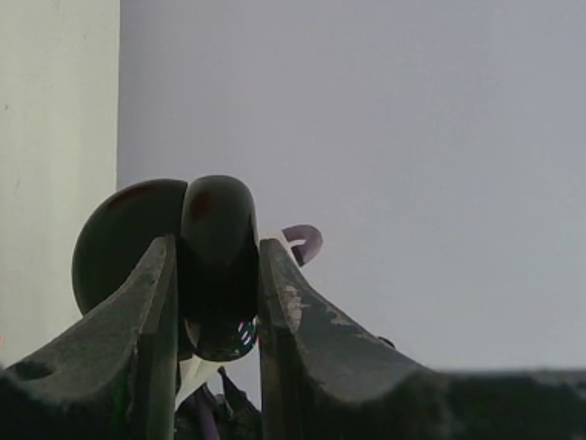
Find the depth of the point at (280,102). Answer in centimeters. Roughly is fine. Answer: 85 cm
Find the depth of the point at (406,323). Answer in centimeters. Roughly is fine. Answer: 90 cm
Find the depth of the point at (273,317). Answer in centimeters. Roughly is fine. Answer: 10 cm
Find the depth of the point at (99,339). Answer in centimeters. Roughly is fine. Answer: 9 cm
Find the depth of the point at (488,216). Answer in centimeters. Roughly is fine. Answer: 90 cm
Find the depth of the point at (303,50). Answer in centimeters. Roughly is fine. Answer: 85 cm
